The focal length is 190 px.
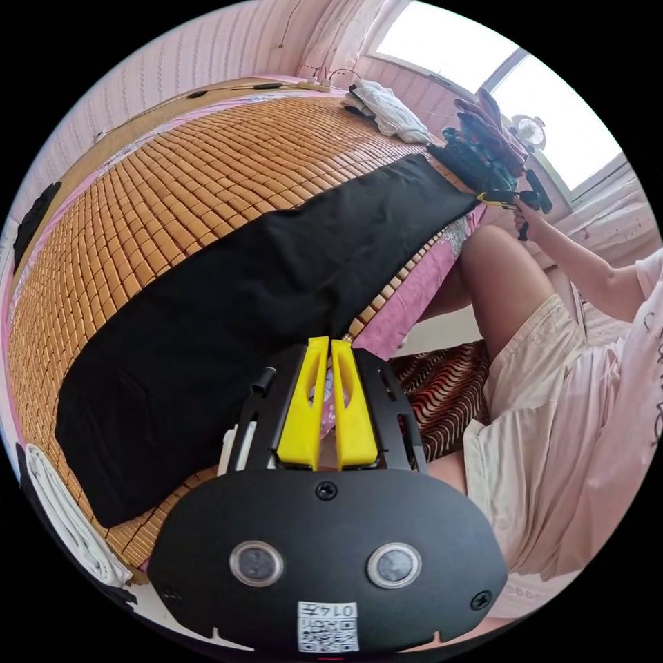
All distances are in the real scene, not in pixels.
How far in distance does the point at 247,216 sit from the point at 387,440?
12.16 inches

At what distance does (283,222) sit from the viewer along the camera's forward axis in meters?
0.240

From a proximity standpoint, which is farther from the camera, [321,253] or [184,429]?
[321,253]

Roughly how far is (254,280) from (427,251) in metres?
0.300

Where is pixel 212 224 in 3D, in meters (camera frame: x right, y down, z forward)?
(-0.174, -0.163, 0.217)

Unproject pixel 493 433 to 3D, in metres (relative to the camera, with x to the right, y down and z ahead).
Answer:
(0.217, 0.130, 0.191)

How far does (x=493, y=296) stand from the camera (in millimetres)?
315

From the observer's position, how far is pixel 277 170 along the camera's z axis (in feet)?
0.899

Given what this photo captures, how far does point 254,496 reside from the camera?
0.042 meters

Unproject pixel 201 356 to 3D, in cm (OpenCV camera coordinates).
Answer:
(-14.0, 2.0, 17.7)

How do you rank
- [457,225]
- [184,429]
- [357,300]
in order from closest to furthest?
1. [184,429]
2. [357,300]
3. [457,225]

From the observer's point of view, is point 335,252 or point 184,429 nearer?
point 184,429

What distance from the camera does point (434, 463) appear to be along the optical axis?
0.219 meters

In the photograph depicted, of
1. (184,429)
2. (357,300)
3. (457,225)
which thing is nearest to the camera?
(184,429)

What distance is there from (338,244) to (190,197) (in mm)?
269

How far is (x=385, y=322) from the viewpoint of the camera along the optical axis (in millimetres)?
259

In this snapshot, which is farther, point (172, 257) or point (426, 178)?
point (426, 178)

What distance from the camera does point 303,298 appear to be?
22.1 cm

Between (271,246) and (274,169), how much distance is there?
21.1 cm

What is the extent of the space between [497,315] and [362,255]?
295 millimetres

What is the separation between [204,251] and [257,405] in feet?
0.767

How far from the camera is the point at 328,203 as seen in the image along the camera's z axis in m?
0.270

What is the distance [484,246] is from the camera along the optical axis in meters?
0.338
